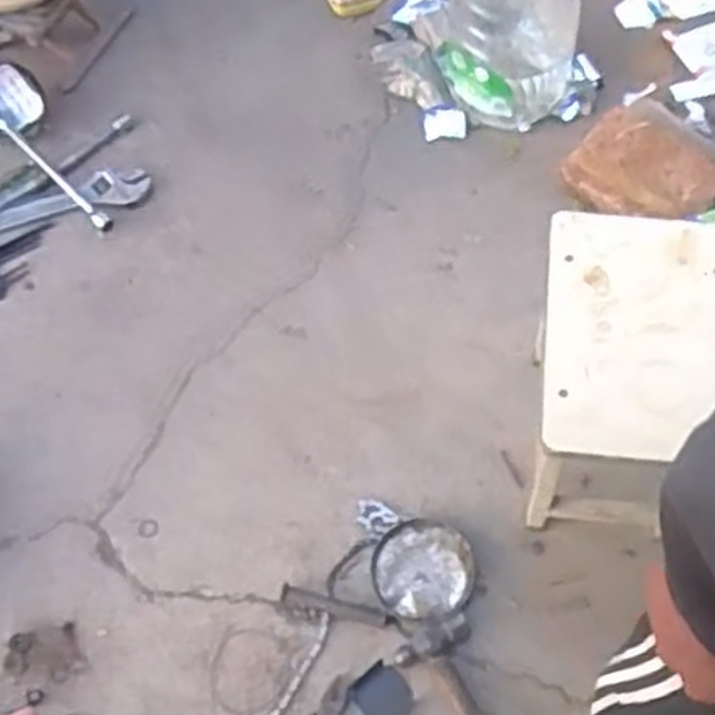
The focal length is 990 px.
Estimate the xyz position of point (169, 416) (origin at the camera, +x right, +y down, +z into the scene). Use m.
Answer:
(-0.287, 0.090, 1.540)

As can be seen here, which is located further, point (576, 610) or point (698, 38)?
point (698, 38)

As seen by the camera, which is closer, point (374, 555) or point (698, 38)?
point (374, 555)

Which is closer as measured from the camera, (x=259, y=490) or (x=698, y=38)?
(x=259, y=490)

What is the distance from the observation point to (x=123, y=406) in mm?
1554

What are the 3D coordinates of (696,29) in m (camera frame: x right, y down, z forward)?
(0.649, -0.628, 1.861)

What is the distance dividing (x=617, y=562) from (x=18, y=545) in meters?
0.861

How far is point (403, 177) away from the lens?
5.699 feet

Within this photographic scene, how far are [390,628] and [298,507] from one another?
0.760 feet

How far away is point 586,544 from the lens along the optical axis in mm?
1395

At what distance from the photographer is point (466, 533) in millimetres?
1447

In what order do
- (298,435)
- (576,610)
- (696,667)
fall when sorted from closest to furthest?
1. (696,667)
2. (576,610)
3. (298,435)

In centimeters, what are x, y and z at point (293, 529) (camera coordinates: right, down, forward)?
(-9.3, 25.3, 147.8)

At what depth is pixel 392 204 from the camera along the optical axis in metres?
1.712

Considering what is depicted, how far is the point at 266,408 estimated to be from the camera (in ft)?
5.101

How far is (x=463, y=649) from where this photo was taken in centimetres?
138.9

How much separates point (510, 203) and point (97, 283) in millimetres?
701

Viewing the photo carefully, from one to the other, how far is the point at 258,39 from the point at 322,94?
0.173 m

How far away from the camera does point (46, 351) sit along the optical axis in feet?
5.246

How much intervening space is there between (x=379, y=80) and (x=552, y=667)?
3.464 feet

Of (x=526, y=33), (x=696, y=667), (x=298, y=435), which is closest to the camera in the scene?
(x=696, y=667)

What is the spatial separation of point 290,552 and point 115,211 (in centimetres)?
66.1

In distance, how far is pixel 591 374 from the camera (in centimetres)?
118.5
